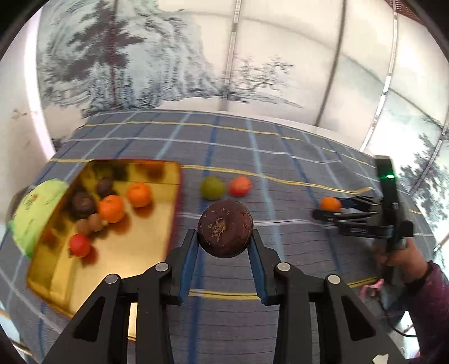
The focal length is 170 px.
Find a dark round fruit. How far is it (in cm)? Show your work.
Pixel: (225, 228)
Endpoints: (216, 257), (233, 200)
Apparent size = √((233 - 216)² + (257 - 200)²) = 59 px
Real size ≈ 4.0 cm
Depth = focal length · real size / apparent size = 170 · 4.0 / 59 = 11.5 cm
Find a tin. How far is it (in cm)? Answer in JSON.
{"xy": [118, 247], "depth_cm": 18.9}
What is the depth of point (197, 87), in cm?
63.5
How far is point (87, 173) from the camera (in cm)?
22.5
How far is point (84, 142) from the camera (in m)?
0.370
